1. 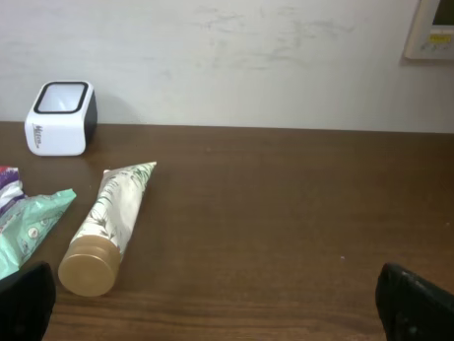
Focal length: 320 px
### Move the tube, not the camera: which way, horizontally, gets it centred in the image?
Right

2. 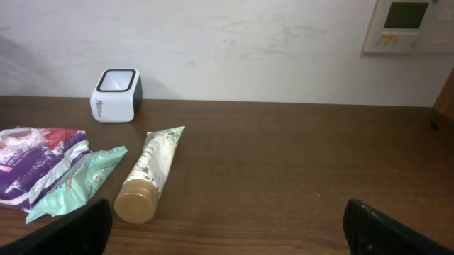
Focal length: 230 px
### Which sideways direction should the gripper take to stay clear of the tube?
Right

